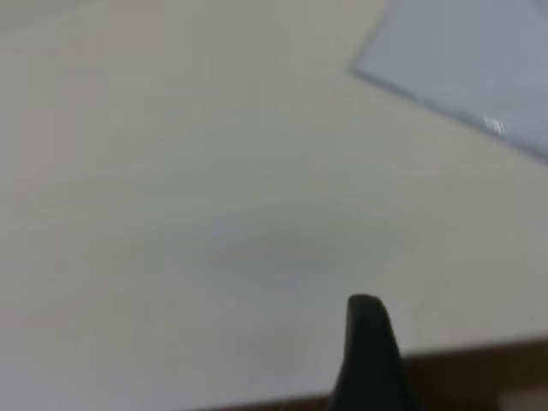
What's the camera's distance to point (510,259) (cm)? 50.2cm or so.
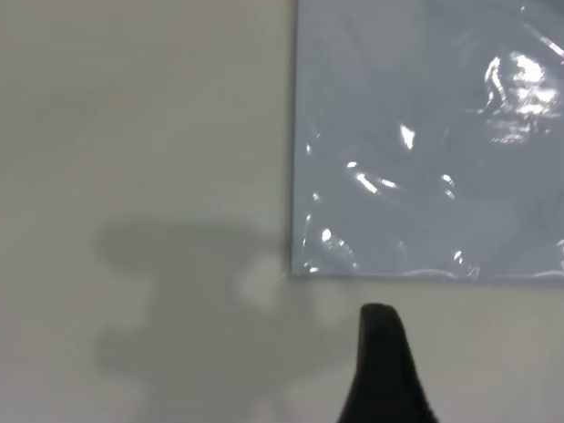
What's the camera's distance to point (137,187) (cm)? 35.0cm or so.
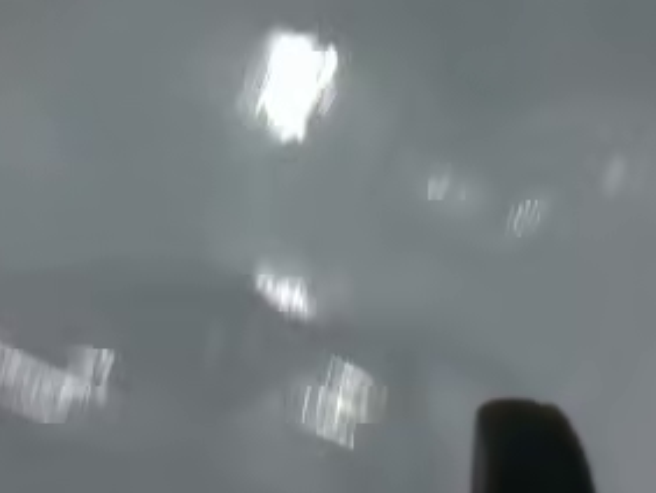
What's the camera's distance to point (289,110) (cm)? 31.5cm or so.
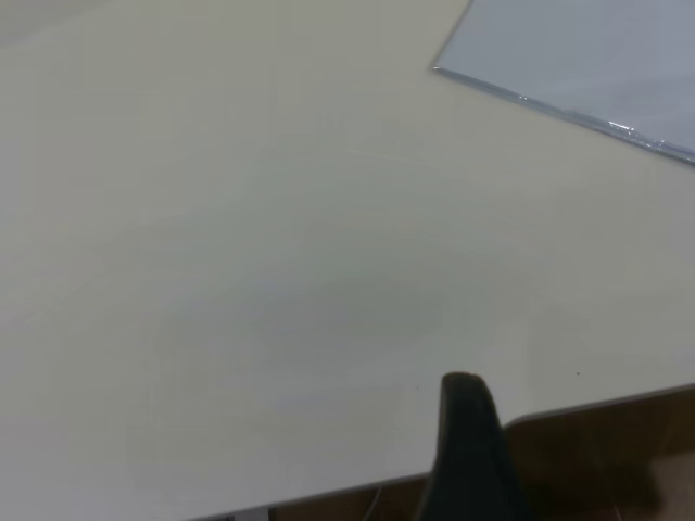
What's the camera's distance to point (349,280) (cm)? 51.3cm or so.
